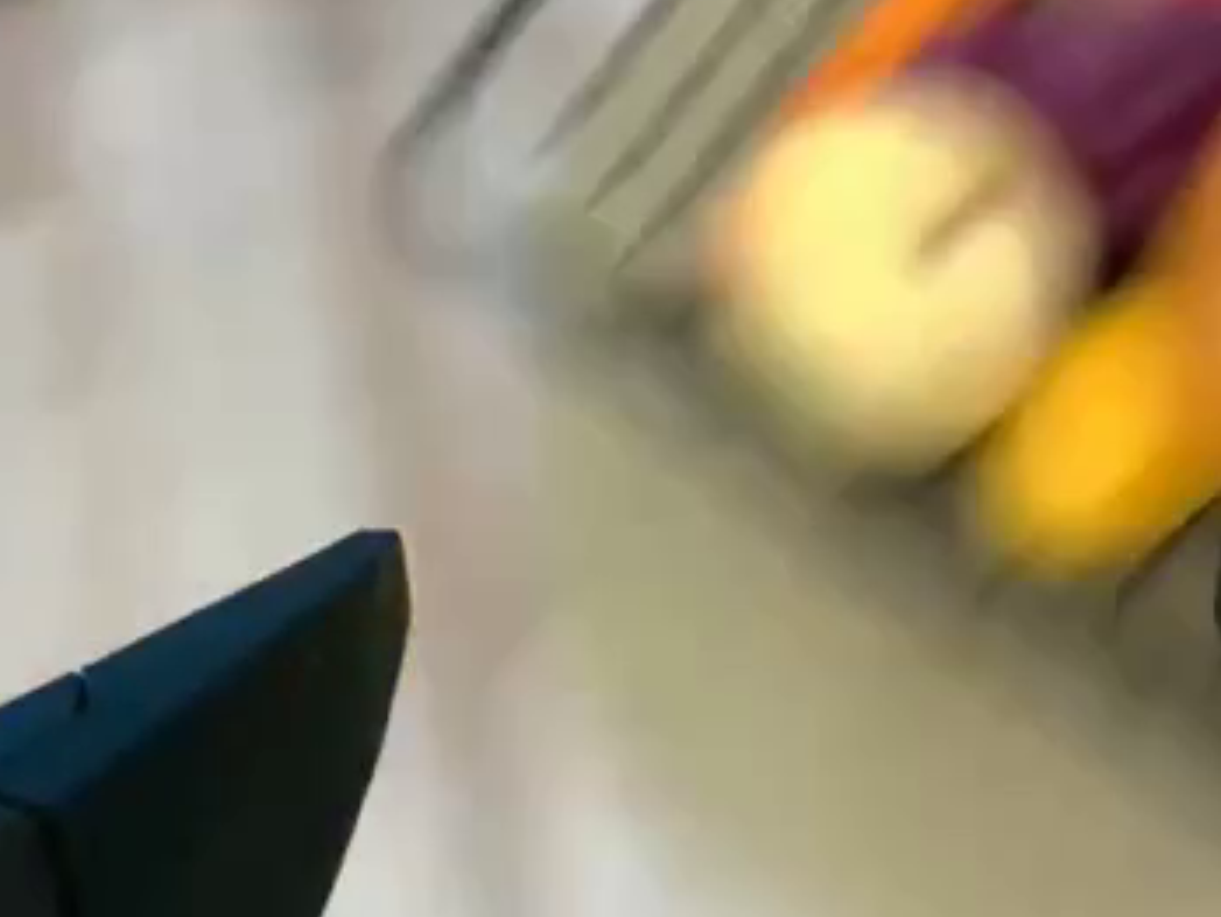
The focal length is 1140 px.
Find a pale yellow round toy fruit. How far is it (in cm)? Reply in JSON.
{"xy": [911, 246], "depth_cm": 24.1}
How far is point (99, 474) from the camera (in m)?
0.36
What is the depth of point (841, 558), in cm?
31.0
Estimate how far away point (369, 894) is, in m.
0.31
